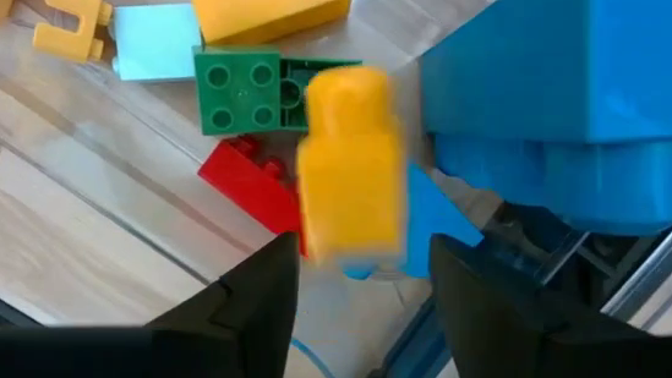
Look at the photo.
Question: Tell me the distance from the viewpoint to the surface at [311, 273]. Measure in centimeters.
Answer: 21.6 centimeters.

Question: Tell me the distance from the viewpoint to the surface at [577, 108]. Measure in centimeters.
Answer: 8.0 centimeters.

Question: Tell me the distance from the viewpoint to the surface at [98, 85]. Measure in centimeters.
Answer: 19.5 centimeters.

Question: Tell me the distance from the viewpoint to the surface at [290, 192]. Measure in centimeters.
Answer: 17.1 centimeters.

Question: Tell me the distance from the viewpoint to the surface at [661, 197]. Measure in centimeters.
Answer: 8.1 centimeters.

